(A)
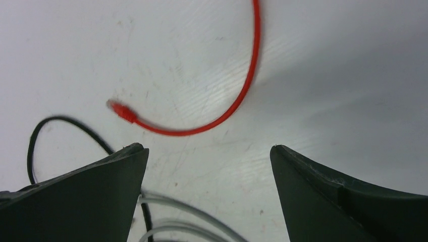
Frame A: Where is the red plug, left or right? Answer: Left.
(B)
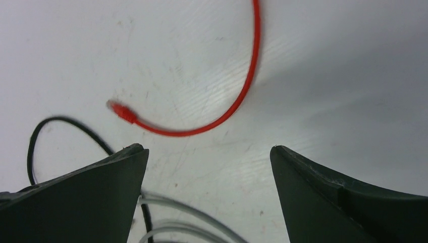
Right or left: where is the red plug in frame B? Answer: Left.
